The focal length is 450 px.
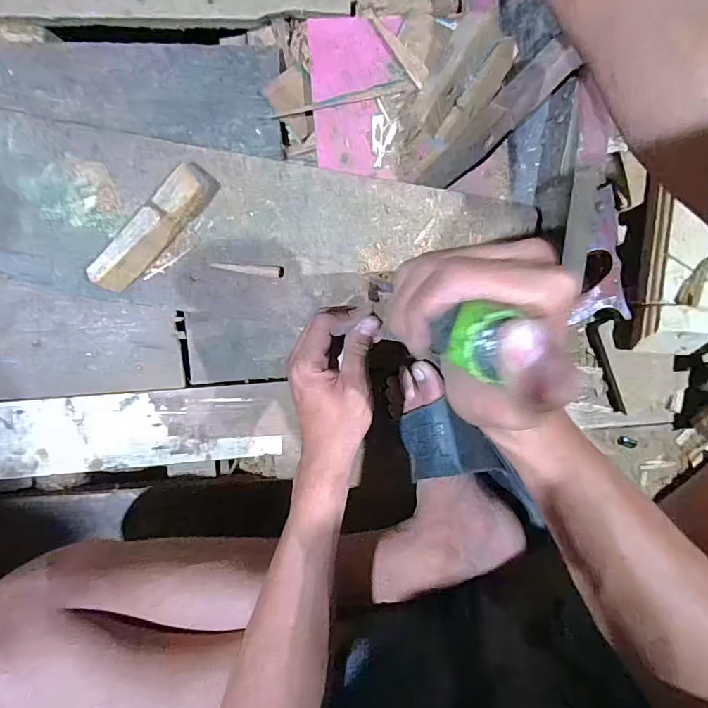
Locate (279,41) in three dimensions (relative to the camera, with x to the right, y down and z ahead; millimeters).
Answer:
(-77, -325, 468)

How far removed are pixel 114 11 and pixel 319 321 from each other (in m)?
0.401

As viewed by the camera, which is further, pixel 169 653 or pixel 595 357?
pixel 595 357

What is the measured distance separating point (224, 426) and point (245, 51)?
1.305ft

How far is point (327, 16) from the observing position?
1.514 feet

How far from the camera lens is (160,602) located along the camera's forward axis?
353mm

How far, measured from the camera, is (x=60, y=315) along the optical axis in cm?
47.2

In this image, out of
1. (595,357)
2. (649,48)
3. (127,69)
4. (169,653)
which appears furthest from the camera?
(595,357)

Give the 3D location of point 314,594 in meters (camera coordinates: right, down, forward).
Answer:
(-0.028, 0.173, 0.323)

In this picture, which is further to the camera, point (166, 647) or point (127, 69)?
point (127, 69)

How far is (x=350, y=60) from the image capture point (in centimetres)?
46.8

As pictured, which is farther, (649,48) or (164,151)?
(164,151)

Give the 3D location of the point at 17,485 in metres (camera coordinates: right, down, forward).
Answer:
(-0.387, 0.152, 0.517)

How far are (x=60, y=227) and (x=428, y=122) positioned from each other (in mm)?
358

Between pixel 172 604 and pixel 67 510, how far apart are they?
0.780 feet

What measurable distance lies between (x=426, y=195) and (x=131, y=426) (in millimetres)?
394

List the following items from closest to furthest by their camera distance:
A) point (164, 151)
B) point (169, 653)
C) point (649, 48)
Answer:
1. point (649, 48)
2. point (169, 653)
3. point (164, 151)

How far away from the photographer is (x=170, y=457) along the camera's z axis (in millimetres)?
511

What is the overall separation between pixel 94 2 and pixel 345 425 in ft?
1.602

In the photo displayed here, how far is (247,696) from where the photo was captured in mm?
296

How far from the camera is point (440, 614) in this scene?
0.414m

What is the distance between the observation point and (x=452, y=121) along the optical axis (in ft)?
1.502

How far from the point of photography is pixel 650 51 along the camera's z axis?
282 millimetres
